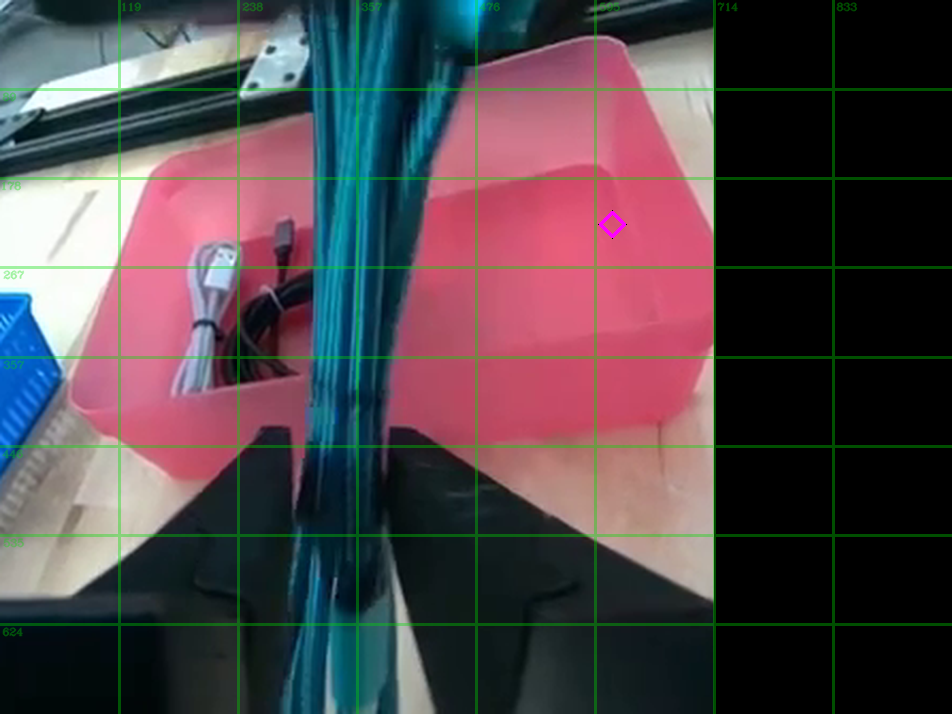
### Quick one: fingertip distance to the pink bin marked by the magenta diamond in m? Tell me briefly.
roughly 0.280 m

